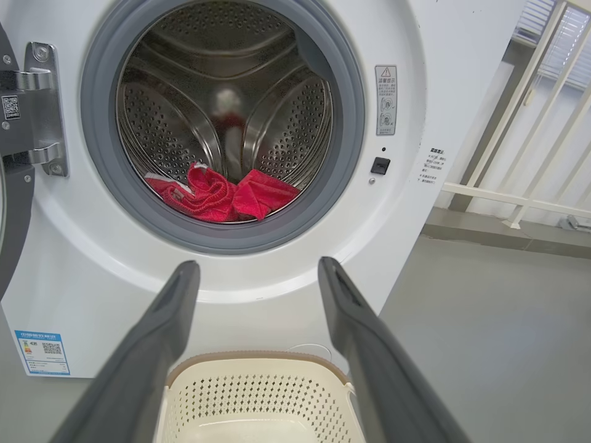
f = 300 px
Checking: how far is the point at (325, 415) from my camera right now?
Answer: Roughly 1.6 feet.
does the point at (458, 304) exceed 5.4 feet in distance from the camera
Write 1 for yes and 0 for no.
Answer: 0
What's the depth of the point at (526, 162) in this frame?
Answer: Roughly 4.2 feet.
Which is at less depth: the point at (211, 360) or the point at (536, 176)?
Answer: The point at (211, 360).
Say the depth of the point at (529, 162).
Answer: Roughly 4.2 feet.
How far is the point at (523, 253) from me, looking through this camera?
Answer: Roughly 4.6 feet.
